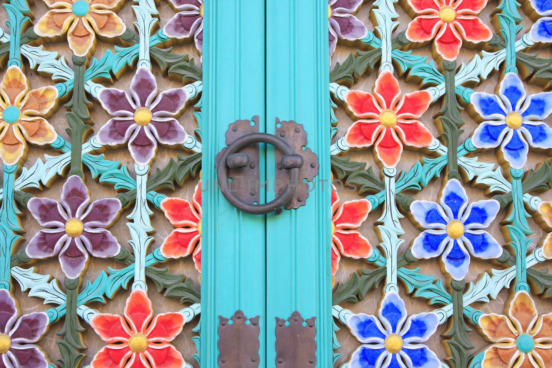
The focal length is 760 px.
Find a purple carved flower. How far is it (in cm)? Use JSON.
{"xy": [74, 228], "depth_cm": 107.0}
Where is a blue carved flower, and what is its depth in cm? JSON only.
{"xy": [455, 229], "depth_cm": 107.1}
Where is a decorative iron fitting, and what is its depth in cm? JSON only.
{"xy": [247, 166], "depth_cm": 105.8}
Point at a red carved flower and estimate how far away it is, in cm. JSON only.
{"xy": [388, 118], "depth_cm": 109.3}
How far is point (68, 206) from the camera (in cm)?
108.0
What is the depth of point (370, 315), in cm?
106.4
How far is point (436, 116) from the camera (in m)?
1.109
